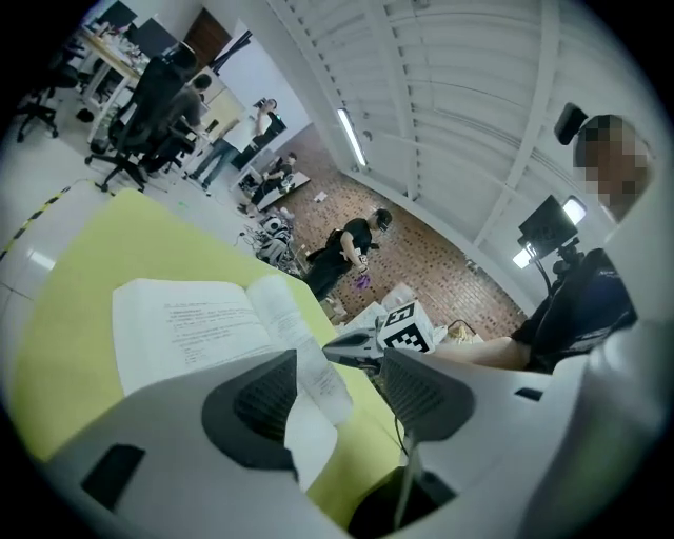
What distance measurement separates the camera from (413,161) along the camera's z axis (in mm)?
2183

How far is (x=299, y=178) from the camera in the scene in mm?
4527

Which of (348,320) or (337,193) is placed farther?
(337,193)

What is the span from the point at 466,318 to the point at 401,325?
8.299 ft

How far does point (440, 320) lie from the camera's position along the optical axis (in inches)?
82.18

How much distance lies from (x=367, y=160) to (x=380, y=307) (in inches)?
132.63

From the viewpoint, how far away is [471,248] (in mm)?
2211

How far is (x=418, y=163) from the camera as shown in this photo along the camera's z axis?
2.231m

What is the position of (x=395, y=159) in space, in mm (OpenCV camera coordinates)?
(1009, -2129, 2589)

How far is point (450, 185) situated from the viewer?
2034 millimetres

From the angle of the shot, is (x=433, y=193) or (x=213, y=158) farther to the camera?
(x=433, y=193)

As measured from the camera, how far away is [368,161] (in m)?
3.336

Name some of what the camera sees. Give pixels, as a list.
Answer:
- book (189,326)

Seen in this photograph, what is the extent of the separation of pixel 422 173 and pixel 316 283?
8.379 ft

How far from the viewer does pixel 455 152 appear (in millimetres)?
1501

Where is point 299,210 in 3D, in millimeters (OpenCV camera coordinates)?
(-1142, -1633, 4022)

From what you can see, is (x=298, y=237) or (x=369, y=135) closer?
(x=369, y=135)

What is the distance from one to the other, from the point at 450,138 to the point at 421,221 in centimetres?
150.9
